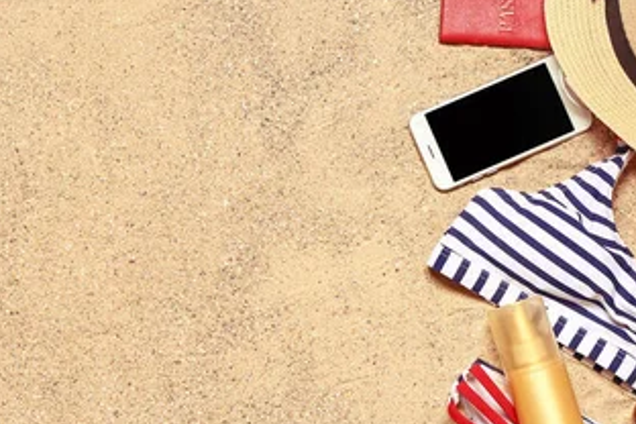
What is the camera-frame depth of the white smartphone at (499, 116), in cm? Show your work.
Edges: (420, 158), (570, 93)
Real size across the view ~ 17.7 cm
Size in pixels = sqrt((570 - 420)**2 + (158 - 93)**2) = 163 px
Focal length ~ 1100 px
Distance from the camera = focal length * real size / size in pixels = 1100 * 17.7 / 163 = 119.4 cm
